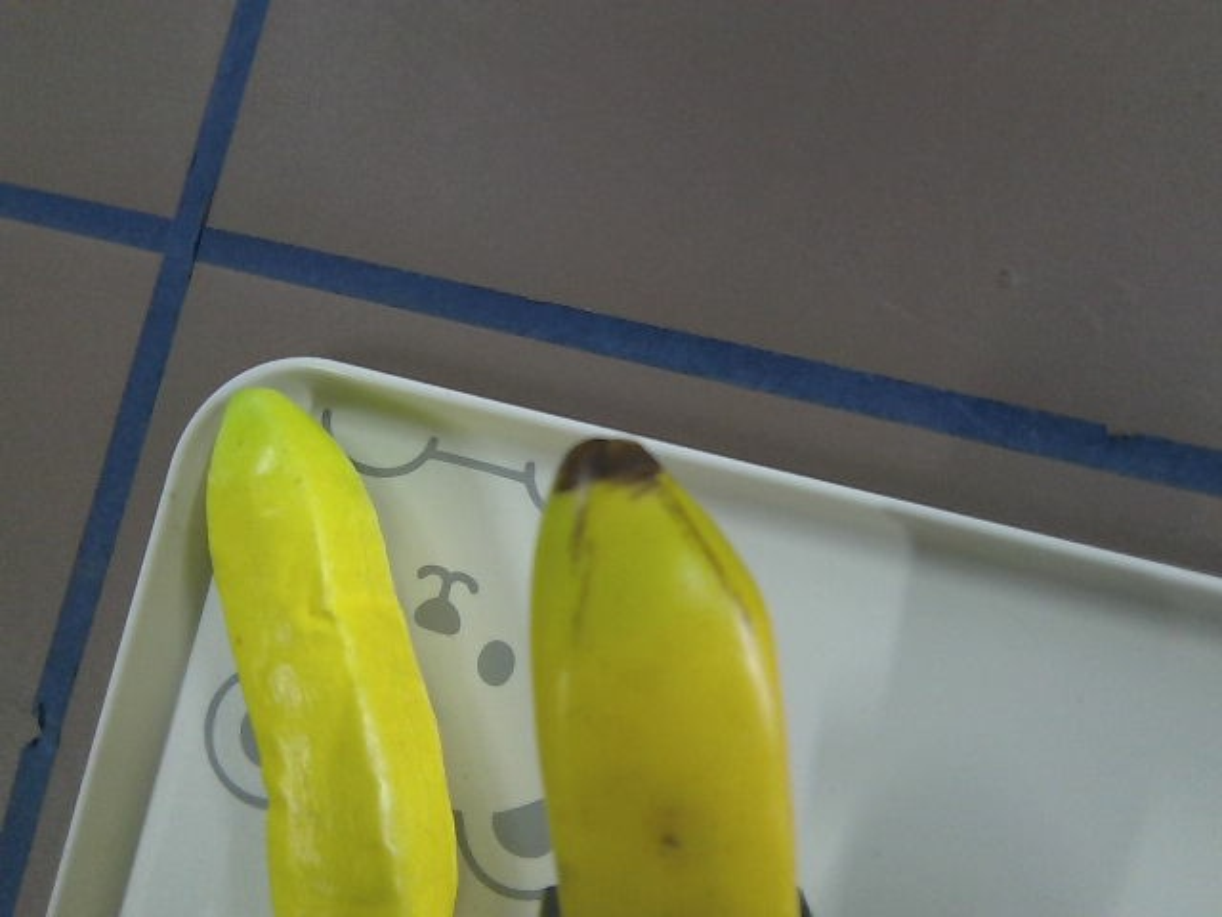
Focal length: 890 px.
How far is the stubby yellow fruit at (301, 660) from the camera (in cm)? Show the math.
Actual span ≈ 3.6 cm
Opposite edges: (239, 672), (408, 642)
Apparent span = √((408 - 239)² + (672 - 642)²) = 172 px
Depth = focal length · actual span / apparent span = 890 · 3.6 / 172 = 18.6 cm
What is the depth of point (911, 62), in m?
0.209
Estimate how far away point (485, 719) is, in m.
0.212
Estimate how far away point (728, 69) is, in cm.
21.7
